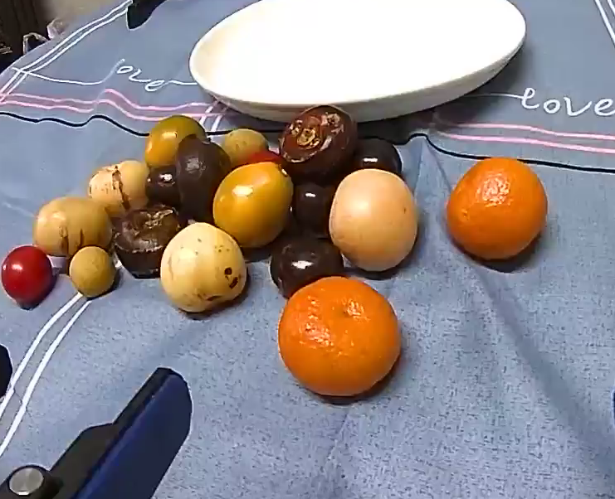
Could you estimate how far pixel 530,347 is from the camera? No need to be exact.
18 cm.
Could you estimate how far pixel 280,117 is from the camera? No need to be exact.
30 cm.
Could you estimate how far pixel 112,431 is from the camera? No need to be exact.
9 cm.
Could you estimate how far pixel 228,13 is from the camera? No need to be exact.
52 cm.
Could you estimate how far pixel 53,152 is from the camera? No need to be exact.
37 cm.
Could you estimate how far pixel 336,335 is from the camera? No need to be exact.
17 cm.
